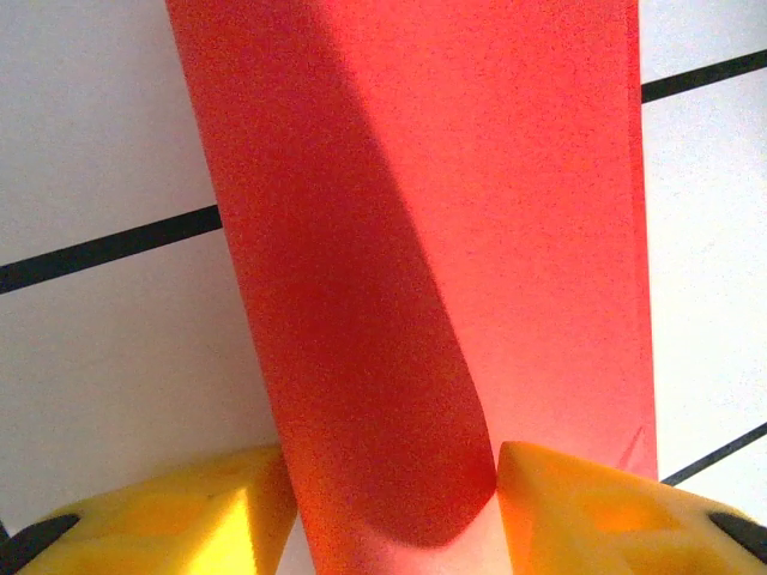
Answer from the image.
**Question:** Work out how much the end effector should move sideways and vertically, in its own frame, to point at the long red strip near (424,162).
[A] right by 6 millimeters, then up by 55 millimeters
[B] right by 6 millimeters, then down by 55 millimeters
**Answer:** [A] right by 6 millimeters, then up by 55 millimeters

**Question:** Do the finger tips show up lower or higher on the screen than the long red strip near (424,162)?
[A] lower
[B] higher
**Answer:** [A] lower

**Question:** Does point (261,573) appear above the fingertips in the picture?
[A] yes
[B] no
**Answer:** [B] no

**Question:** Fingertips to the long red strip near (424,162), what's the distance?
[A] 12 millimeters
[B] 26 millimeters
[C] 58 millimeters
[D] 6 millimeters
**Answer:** [C] 58 millimeters

